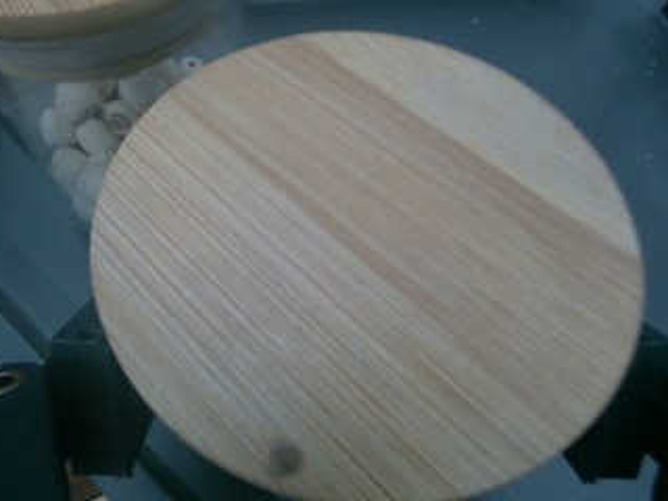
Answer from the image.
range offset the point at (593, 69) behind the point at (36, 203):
53mm
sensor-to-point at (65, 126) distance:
94mm
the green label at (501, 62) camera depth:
Can't see any green label
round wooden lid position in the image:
(364, 259)
